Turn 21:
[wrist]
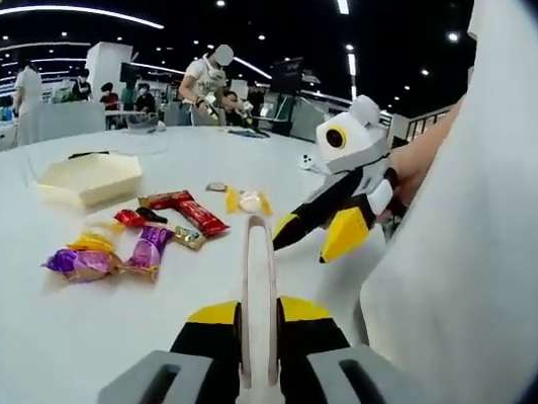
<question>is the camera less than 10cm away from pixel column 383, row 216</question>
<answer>No</answer>
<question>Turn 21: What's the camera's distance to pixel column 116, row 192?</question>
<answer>It's about 26.3cm away.</answer>
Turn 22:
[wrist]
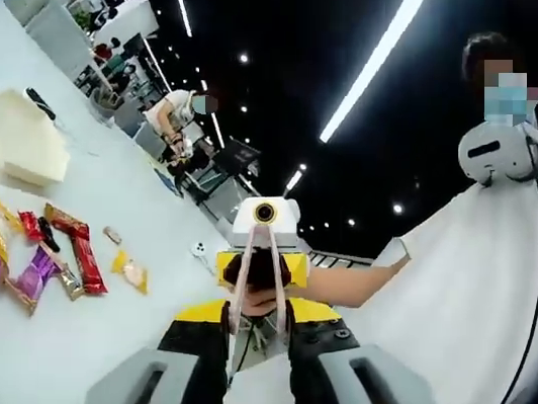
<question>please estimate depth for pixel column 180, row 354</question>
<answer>Close to 5.5cm.</answer>
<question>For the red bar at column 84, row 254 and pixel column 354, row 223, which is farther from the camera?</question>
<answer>I'd go with pixel column 354, row 223.</answer>
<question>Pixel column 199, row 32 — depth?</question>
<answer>Estimated at 326.4cm.</answer>
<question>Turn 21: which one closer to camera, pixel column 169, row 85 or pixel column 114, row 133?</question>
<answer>Should be pixel column 114, row 133.</answer>
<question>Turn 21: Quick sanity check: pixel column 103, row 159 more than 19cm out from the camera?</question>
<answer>Yes</answer>
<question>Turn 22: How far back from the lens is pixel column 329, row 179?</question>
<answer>The depth is 418.0cm.</answer>
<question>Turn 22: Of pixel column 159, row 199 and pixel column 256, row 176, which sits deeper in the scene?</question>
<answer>pixel column 256, row 176</answer>
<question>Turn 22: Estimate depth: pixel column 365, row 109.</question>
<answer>Its depth is about 240.1cm.</answer>
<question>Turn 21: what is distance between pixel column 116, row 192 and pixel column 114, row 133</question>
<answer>roughly 78.4cm</answer>
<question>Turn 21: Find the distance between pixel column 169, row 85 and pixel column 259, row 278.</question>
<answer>I'd say 612.9cm.</answer>
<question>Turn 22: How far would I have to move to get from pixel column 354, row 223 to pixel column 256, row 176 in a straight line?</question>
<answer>Roughly 312.6cm.</answer>
